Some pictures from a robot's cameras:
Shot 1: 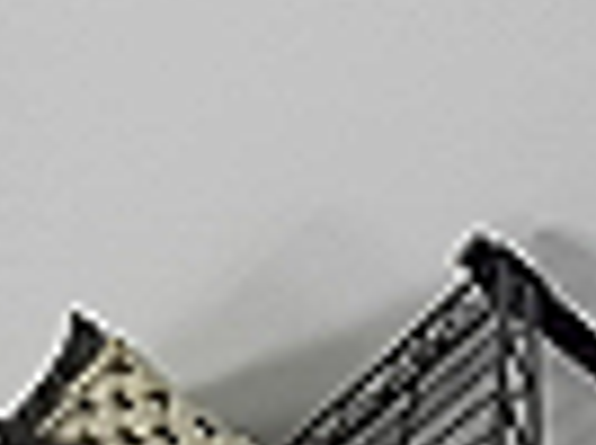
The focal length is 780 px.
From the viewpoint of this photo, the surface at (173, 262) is 595 mm away.
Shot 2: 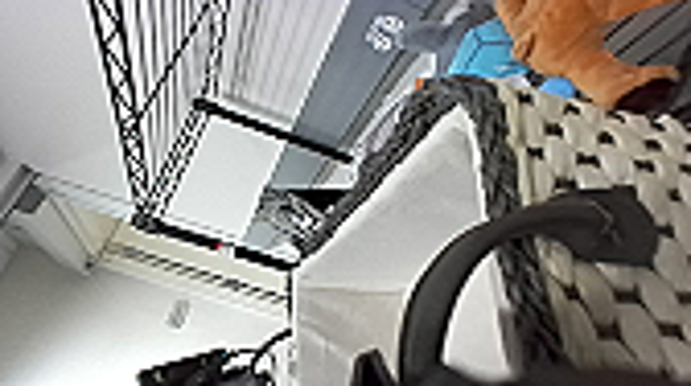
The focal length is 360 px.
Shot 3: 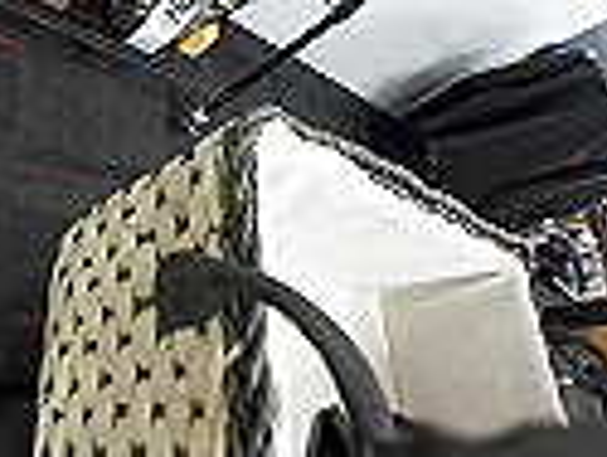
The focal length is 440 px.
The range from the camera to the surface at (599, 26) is 1768 mm.
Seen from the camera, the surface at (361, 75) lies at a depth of 1857 mm.
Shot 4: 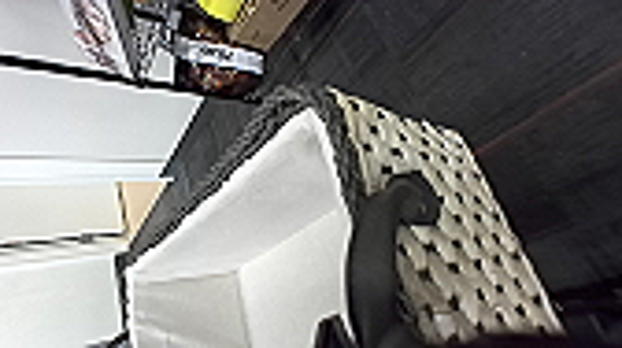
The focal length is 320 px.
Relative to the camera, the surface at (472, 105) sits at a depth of 796 mm.
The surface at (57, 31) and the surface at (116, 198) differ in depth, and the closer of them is the surface at (57, 31).
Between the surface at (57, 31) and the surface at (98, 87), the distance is 287 mm.
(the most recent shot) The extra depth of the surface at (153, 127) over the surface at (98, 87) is 336 mm.
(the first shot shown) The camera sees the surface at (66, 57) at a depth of 537 mm.
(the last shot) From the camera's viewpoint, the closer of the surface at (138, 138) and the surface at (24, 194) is the surface at (138, 138).
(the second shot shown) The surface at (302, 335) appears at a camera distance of 415 mm.
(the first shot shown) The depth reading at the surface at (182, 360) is 648 mm.
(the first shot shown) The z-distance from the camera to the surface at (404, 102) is 505 mm.
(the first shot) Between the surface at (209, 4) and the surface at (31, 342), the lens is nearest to the surface at (209, 4).
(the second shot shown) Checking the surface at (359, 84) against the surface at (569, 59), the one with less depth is the surface at (569, 59).
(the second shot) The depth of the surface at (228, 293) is 2814 mm.
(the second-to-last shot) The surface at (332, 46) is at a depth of 1665 mm.
